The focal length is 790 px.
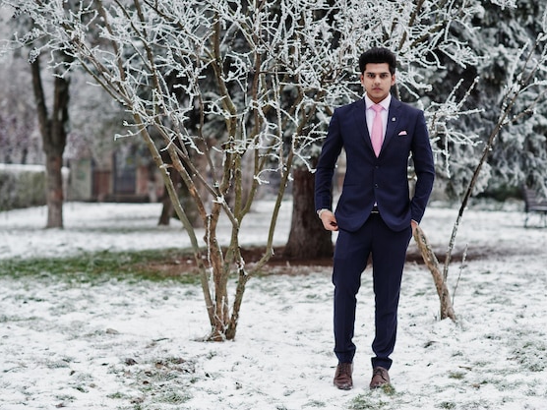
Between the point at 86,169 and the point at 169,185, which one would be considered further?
the point at 86,169

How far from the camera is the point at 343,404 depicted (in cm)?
413

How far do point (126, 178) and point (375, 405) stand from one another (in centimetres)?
4116

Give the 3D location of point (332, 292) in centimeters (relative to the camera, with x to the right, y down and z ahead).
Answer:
(59, 88, 795)

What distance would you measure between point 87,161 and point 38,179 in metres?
13.1

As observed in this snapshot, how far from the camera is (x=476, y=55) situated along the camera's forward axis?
9455 millimetres

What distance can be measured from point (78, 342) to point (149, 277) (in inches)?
147

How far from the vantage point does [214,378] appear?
4.76 metres

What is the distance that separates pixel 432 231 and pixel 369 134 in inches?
528

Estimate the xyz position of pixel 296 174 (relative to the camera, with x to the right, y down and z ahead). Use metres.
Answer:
(0.33, -0.43, 11.18)

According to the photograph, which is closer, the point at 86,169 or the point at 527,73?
the point at 527,73

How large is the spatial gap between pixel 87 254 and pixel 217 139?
3.33 m

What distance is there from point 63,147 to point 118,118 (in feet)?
4.78

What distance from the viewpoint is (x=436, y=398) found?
4131mm

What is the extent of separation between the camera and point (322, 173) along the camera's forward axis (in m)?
4.39

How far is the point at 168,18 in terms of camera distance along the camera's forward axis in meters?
5.31

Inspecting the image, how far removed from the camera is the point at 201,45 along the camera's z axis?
4.99 meters

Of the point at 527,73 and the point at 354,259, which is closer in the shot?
the point at 354,259

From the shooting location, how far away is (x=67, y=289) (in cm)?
851

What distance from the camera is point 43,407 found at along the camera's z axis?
4116 mm

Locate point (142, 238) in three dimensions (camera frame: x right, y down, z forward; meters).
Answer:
(-2.62, 0.67, 15.76)

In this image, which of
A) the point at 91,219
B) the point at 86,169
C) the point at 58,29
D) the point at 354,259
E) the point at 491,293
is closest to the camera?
the point at 354,259

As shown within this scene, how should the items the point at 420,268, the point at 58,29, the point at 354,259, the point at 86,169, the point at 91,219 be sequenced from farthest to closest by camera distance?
the point at 86,169 → the point at 91,219 → the point at 420,268 → the point at 58,29 → the point at 354,259
